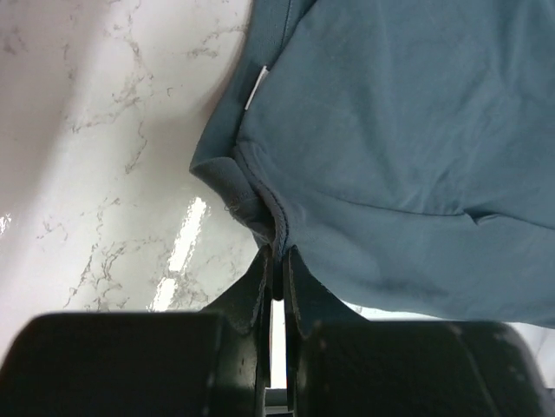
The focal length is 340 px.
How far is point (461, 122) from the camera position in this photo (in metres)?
0.27

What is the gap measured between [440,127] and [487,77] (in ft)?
0.18

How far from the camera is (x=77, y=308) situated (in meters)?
0.19

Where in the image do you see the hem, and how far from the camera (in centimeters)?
(277, 214), 14.6 centimeters

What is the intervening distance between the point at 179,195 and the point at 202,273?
0.182 feet

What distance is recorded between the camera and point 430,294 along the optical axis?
30.2 cm

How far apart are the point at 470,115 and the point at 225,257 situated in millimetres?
218

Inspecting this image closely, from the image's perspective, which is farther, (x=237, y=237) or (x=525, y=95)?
(x=525, y=95)

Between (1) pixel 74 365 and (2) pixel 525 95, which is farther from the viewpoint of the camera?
(2) pixel 525 95

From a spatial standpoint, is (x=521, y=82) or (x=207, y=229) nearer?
(x=207, y=229)

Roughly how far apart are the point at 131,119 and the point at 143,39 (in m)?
0.04

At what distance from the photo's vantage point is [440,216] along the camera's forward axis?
0.919ft

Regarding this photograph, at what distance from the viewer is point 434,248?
0.29 metres

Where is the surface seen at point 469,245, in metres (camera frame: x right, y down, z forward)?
(0.168, 0.032, 0.303)

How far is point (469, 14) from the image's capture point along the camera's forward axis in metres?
0.24

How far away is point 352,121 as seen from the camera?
228 mm

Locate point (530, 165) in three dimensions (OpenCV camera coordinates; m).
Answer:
(0.221, -0.040, 0.299)

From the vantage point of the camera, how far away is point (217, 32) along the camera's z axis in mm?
183
